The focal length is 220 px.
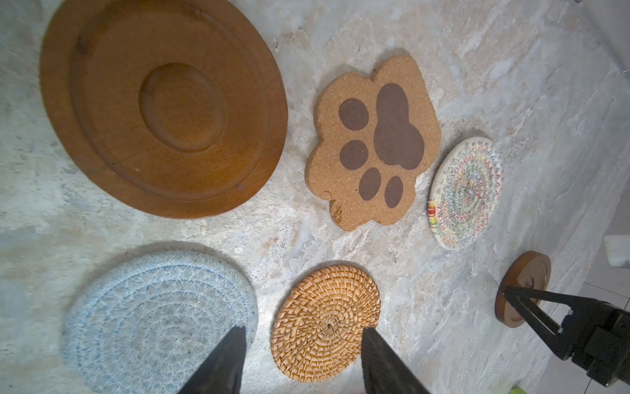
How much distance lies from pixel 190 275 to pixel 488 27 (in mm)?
303

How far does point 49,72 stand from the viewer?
0.092 m

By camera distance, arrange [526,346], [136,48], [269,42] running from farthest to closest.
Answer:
[526,346]
[269,42]
[136,48]

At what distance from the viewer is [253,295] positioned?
15.4 centimetres

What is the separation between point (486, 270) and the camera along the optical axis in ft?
0.968

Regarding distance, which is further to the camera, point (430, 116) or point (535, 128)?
point (535, 128)

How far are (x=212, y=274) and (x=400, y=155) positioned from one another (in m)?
0.164

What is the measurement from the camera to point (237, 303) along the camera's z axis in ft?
0.492

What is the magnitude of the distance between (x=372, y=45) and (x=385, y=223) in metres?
0.128

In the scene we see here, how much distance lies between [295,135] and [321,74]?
0.135ft

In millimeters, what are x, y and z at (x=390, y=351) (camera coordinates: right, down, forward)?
(27, 52, 78)

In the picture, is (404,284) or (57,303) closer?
(57,303)

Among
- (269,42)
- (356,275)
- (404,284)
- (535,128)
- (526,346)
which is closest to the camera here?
(269,42)

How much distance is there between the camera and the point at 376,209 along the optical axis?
187 mm

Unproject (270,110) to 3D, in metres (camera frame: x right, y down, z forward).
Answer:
(-0.027, -0.048, 0.135)

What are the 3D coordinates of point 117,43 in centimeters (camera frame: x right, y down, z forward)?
(-9.0, -6.5, 10.1)

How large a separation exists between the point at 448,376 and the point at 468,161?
0.941ft

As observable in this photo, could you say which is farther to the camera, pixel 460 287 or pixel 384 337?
pixel 460 287

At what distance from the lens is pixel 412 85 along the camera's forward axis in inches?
7.10

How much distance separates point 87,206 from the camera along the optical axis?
0.365 feet

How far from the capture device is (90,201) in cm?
11.2

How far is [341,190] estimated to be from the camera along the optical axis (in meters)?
0.170

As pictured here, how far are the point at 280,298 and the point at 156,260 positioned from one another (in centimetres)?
9.1
